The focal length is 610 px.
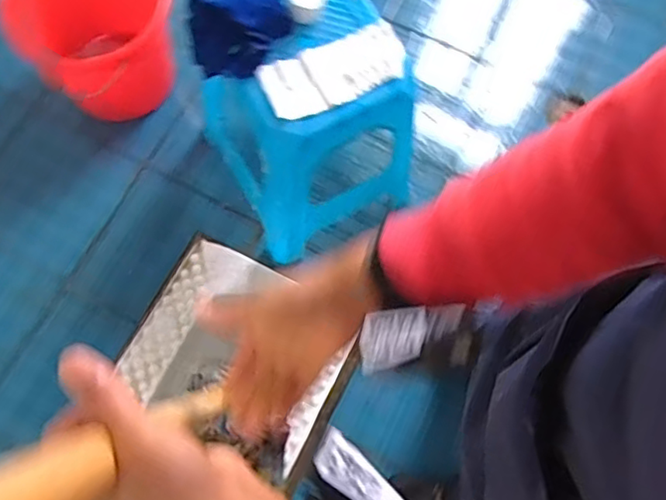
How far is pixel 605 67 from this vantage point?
4.566 ft

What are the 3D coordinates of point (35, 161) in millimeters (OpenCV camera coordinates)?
(-657, -196, 1304)

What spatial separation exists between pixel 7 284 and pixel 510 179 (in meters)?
1.15

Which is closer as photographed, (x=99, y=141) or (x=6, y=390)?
(x=6, y=390)

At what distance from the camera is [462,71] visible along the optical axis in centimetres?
141.3

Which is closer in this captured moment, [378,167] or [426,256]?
[426,256]

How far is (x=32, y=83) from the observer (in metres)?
1.33

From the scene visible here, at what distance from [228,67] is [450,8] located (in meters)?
0.76

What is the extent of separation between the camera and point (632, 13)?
1.42m

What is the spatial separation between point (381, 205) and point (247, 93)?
0.46 m

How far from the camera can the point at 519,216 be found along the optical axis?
1.145ft

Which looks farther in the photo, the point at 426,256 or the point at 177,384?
the point at 177,384

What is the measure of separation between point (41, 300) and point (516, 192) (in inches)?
43.56

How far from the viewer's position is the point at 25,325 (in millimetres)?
1173

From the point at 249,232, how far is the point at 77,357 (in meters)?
0.98

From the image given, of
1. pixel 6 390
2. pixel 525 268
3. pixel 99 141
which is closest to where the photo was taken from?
pixel 525 268

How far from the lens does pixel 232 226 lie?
1278mm

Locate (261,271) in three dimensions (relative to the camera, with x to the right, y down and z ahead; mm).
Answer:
(-148, 44, 1256)

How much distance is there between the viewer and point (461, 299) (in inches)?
14.77

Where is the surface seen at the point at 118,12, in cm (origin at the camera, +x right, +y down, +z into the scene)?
(-42.6, -47.0, 116.5)

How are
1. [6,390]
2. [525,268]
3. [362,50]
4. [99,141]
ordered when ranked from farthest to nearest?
[99,141], [6,390], [362,50], [525,268]

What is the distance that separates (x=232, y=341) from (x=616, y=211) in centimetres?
100.1

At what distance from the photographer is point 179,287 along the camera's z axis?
123.9 cm
